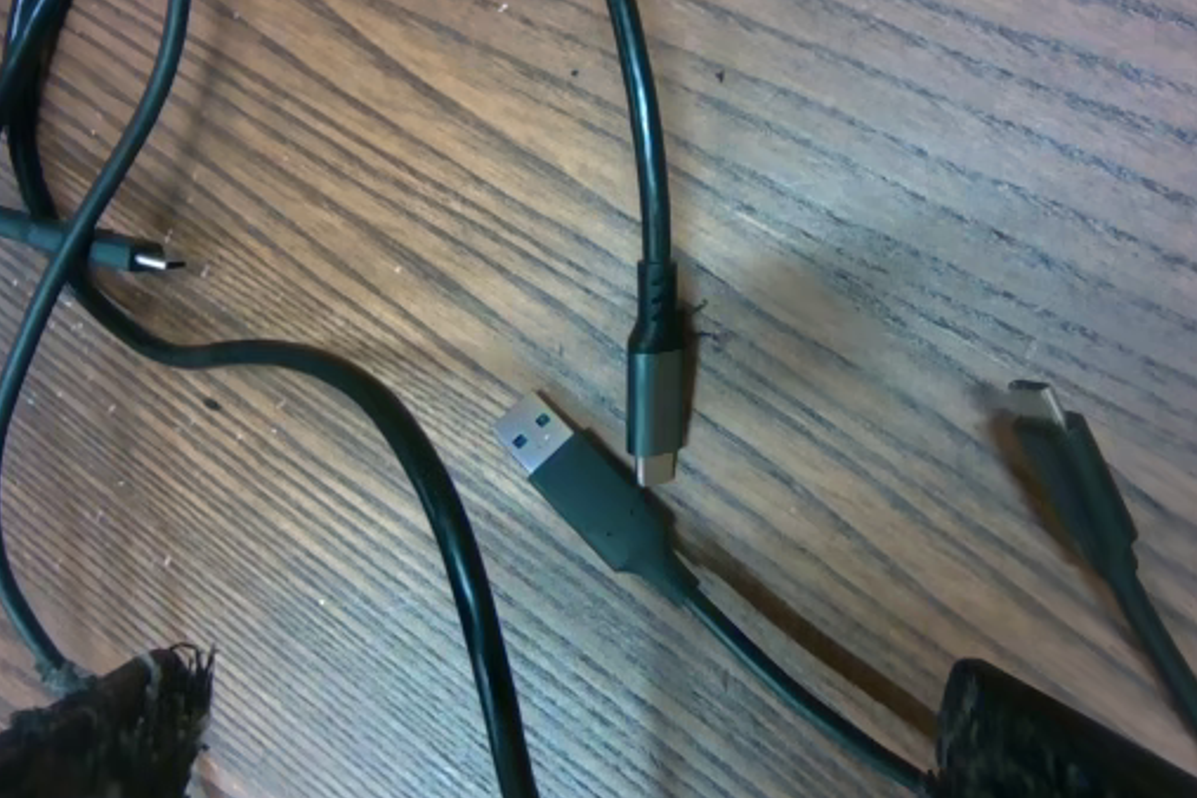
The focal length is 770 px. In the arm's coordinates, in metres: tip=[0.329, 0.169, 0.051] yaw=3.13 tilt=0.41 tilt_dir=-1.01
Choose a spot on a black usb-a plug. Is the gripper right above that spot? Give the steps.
Black usb-a plug: pixel (584, 485)
Where the gripper would land: (645, 574)
Error right in the picture ~ -0.012 m
Error up in the picture ~ 0.016 m
Picture right, in the arm's axes = (cos(yaw), sin(yaw)) = (cos(3.13), sin(3.13)) = (-1.000, 0.012)
Picture up, in the arm's axes = (-sin(yaw), cos(yaw)) = (-0.012, -1.000)
Move = error right * picture right + error up * picture up = -0.012 * (-1.000, 0.012) + 0.016 * (-0.012, -1.000) = (0.012, -0.016) m
Target = tip + move = (0.329, 0.169) + (0.012, -0.016) = (0.341, 0.153) m
Length of the move = sqrt(0.012**2 + (-0.016)**2) = 0.02000 m
Lined up (within 0.02 m)? 0.02000 >= 0.02, so no
